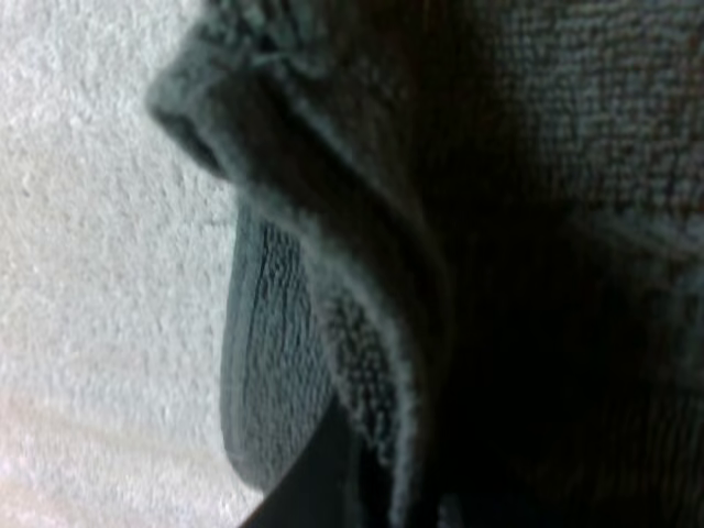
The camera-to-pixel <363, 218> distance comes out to 118 mm.
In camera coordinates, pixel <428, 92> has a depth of 131 mm.
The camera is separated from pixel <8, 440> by 302 mm.
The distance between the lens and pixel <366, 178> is 119 mm.
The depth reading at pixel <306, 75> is 119 mm.
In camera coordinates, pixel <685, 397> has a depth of 131 mm.
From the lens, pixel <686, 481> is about 132 mm away.
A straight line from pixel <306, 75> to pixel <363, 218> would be 27 mm long.
